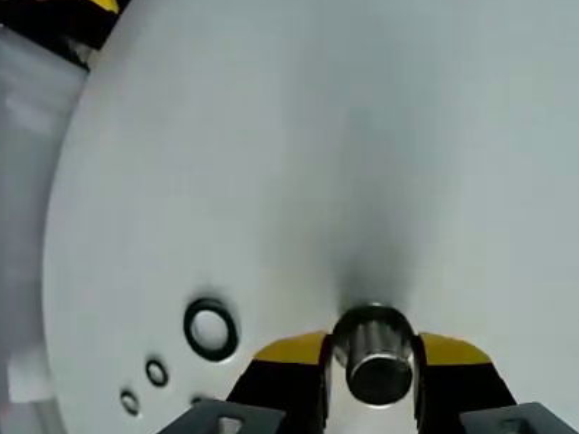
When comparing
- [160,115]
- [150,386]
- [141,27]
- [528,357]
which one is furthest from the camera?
[141,27]

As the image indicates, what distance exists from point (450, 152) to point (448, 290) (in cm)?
7.5

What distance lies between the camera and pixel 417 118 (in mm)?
151

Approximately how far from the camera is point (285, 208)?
15.9 cm

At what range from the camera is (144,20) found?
0.764 feet

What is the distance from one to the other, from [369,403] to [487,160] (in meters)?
0.139

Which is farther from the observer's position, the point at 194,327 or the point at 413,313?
the point at 194,327

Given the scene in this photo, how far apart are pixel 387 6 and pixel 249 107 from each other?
12.5 centimetres

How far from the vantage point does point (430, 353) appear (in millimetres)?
81

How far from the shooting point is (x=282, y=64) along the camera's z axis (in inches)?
7.02

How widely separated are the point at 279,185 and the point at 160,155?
0.292 ft

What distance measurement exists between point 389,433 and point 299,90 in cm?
20.3

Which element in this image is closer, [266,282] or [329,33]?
[266,282]

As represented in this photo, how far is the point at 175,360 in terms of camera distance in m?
0.160

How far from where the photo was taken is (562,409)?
97mm

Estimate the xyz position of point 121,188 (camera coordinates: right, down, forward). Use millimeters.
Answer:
(-121, -18, 191)

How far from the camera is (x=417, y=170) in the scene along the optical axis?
0.146 meters

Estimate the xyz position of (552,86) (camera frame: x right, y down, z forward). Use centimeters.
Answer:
(17.5, -9.2, 13.3)

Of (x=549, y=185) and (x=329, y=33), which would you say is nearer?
(x=549, y=185)

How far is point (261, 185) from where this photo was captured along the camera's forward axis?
16.5cm

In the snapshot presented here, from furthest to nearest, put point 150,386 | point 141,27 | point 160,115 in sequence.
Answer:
point 141,27
point 160,115
point 150,386

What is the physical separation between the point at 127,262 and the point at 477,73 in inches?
10.11

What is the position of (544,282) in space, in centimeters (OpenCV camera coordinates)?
(13.5, 3.9, 11.8)
